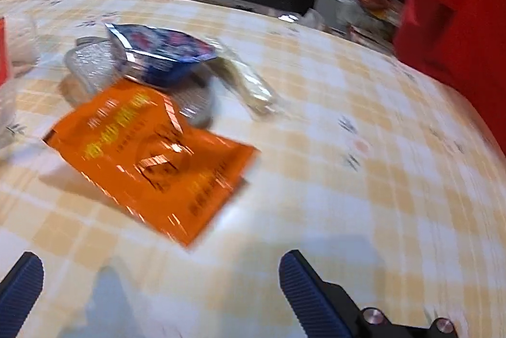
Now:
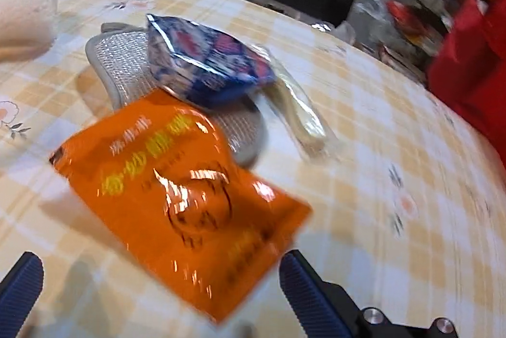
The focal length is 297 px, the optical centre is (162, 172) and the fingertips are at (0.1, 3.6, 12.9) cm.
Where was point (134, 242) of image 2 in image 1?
[114, 190]
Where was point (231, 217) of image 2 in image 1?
[189, 163]
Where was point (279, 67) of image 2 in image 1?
[228, 51]
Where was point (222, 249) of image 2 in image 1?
[184, 188]
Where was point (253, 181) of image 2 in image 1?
[204, 135]
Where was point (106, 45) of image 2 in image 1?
[80, 54]
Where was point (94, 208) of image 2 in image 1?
[81, 169]
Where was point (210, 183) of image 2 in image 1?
[168, 139]
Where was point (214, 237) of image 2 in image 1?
[177, 180]
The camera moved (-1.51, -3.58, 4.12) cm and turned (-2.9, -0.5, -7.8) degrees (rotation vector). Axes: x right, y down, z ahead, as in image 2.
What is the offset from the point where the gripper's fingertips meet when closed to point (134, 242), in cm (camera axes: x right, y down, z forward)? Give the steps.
Match in image 1: (114, 190)
Lens distortion: small
With the camera's turn undone = (114, 190) rotated by (2.9, 0.5, 7.8) degrees = (116, 168)
Parallax in y = 168 - 242 = -74 px
Pixels from centre = 168 - 172 = -4 px
Depth = (focal length · move down - pixels from centre · move ahead) / parallax = (297 · (-3.58) - (-4) · 4.12) / (-74) = (-1063.26 - (-16.48)) / (-74) = -1046.78 / (-74) = 14.1 cm
Right of the camera = (x - centre x) · depth / focal length = (134 - 162) · 14.1 / 297 = -1.3 cm
Down from the camera = (y - centre y) · depth / focal length = (242 - 172) · 14.1 / 297 = 3.3 cm
From the fingertips = (right, down, depth) - fingertips = (-1.3, 3.3, 14.1) - (0.1, 3.6, 12.9) = (-1.4, -0.3, 1.2) cm
Between the fingers? maybe
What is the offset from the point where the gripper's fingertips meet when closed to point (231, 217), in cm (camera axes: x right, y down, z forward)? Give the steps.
Match in image 1: (189, 163)
Lens distortion: small
With the camera's turn undone = (189, 163) rotated by (2.9, 0.5, 7.8) degrees = (194, 152)
Parallax in y = 152 - 217 = -65 px
Pixels from centre = 152 - 172 = -20 px
Depth = (focal length · move down - pixels from centre · move ahead) / parallax = (297 · (-3.58) - (-20) · 4.12) / (-65) = (-1063.26 - (-82.4)) / (-65) = -980.86 / (-65) = 15.1 cm
Right of the camera = (x - centre x) · depth / focal length = (231 - 162) · 15.1 / 297 = 3.5 cm
Down from the camera = (y - centre y) · depth / focal length = (217 - 172) · 15.1 / 297 = 2.3 cm
From the fingertips = (right, down, depth) - fingertips = (3.5, 2.3, 15.1) - (0.1, 3.6, 12.9) = (3.4, -1.3, 2.2) cm
Between the fingers? no
